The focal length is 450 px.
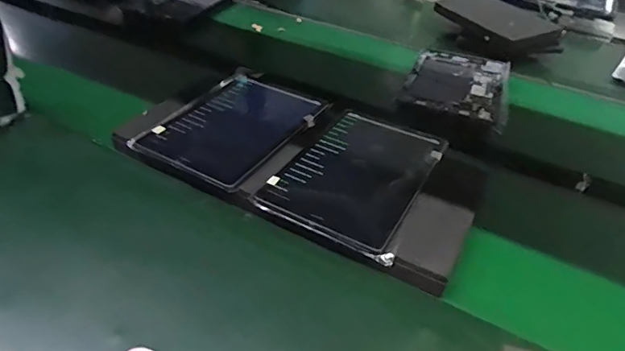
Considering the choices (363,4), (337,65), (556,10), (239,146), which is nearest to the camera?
(239,146)

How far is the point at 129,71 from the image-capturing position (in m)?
1.173

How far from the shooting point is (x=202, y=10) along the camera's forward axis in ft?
3.639

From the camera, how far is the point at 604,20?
1.211 m

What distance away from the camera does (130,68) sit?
116.9 centimetres

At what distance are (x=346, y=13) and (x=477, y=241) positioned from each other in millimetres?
1386

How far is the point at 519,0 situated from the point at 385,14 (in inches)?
25.62

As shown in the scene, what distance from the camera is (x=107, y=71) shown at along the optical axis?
1.162 m

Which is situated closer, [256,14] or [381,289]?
[381,289]

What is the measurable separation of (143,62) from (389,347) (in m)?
0.959

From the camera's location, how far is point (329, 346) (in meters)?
0.536

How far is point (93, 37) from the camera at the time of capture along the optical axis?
1101 millimetres

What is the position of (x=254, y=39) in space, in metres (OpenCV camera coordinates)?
(-0.141, -0.331, 1.110)

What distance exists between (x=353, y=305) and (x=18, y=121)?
1.813 ft

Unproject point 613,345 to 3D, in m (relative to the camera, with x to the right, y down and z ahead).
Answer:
(0.307, 0.174, 0.464)

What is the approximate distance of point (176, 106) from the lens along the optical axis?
0.689m

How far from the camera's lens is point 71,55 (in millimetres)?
1116

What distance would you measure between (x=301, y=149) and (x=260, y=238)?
14.2cm

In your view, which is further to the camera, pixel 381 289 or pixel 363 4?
pixel 363 4

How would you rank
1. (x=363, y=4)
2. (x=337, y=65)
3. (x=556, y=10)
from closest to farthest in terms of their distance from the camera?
(x=337, y=65) → (x=556, y=10) → (x=363, y=4)

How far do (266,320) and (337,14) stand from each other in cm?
142.9

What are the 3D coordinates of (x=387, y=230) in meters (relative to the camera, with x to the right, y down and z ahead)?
(0.085, 0.062, 0.513)

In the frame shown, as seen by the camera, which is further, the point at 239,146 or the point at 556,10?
the point at 556,10
